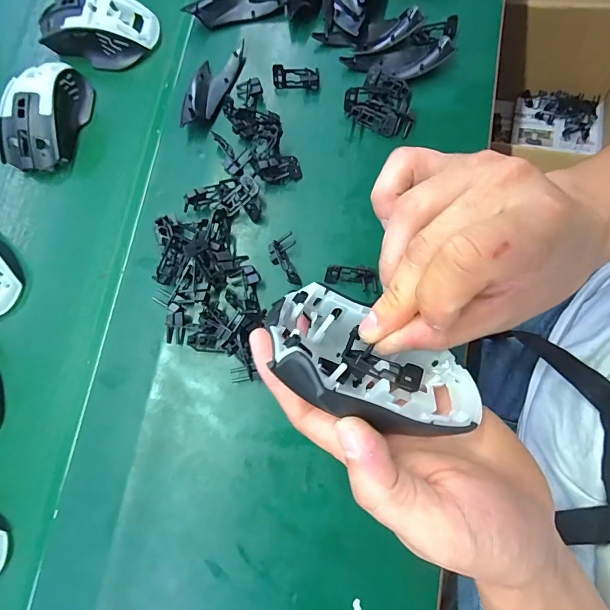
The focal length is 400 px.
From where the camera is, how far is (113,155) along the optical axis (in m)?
0.382

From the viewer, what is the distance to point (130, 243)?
35.5 centimetres

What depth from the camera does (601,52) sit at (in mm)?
777

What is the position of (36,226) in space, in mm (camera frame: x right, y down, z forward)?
(-247, -73, 365)

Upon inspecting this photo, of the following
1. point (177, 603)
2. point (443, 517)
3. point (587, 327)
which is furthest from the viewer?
point (587, 327)

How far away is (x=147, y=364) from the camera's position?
0.328 m

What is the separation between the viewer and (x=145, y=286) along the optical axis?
342mm

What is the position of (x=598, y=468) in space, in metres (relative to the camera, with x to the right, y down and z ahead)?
(0.220, 0.122, 0.297)

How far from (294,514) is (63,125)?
0.390 meters

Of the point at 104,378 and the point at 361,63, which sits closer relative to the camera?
the point at 104,378

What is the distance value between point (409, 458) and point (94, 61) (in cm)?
44.5

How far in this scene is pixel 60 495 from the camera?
12.54 inches

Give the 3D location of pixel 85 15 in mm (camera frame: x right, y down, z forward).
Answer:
(-201, -265, 363)

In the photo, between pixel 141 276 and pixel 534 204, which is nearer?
pixel 534 204

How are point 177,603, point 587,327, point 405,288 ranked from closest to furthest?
point 405,288 < point 177,603 < point 587,327

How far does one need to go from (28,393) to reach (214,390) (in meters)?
0.161

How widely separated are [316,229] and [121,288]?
0.179 meters

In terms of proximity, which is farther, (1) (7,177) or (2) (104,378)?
(1) (7,177)

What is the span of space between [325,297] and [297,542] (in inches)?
8.17

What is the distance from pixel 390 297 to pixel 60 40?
0.406 metres

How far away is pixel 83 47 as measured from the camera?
1.233 ft

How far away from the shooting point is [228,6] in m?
0.385

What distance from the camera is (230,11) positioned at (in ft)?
1.264
